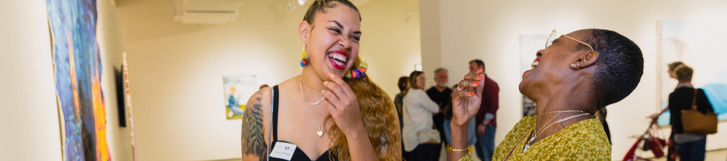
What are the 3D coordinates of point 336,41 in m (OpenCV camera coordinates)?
(-0.09, -0.14, 1.63)

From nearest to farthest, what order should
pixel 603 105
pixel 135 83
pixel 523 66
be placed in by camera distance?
pixel 603 105
pixel 523 66
pixel 135 83

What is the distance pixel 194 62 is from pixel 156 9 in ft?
3.87

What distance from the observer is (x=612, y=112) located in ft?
23.0

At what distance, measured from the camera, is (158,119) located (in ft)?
29.1

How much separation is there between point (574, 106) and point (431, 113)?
420 cm

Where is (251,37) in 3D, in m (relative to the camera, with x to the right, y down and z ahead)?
(-2.23, -0.85, 9.31)

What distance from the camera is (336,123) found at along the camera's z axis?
64.3 inches

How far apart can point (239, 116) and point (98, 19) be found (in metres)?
6.43

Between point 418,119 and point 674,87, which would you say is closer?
point 418,119

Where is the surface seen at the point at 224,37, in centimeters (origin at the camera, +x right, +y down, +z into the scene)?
(-272, -84, 914)

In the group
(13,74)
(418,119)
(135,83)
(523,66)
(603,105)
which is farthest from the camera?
(135,83)

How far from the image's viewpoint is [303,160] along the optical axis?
1675mm

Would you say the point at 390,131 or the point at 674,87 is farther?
the point at 674,87

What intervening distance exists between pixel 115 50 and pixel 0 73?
3457 millimetres

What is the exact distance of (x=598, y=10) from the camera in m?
6.77

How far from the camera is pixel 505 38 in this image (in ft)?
21.1

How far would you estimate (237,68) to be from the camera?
926 centimetres

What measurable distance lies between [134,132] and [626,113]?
22.7 ft

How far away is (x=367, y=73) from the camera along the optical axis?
77.4 inches

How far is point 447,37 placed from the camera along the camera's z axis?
240 inches

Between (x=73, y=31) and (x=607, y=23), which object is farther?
(x=607, y=23)

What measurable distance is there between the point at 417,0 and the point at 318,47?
907 cm
